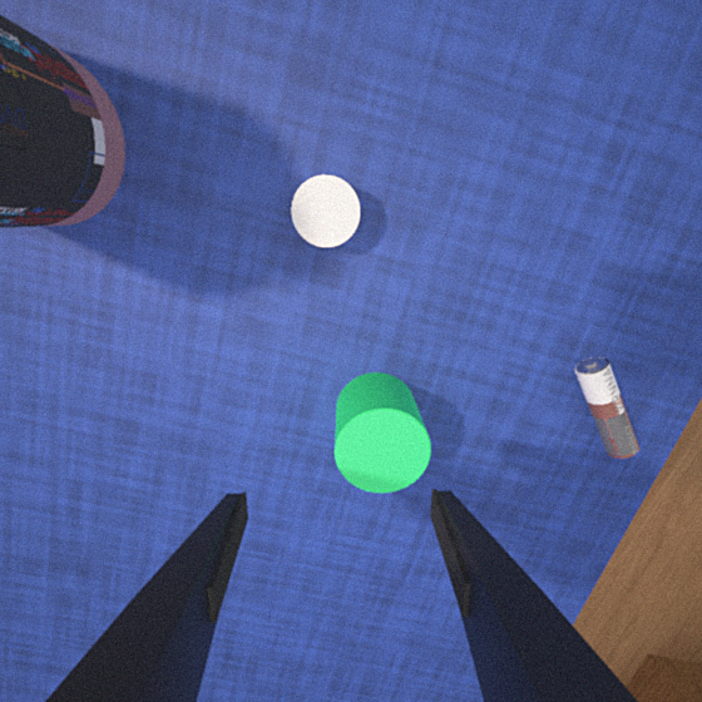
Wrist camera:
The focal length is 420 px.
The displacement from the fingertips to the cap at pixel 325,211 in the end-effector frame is 0.005 m to the left, 0.090 m up and 0.053 m forward.
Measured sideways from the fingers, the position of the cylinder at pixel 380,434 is 0.016 m to the right.
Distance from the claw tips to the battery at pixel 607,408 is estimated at 0.137 m.
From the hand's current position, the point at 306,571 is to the left.
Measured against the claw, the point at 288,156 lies left.
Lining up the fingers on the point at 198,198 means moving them 0.058 m to the left and 0.095 m up.
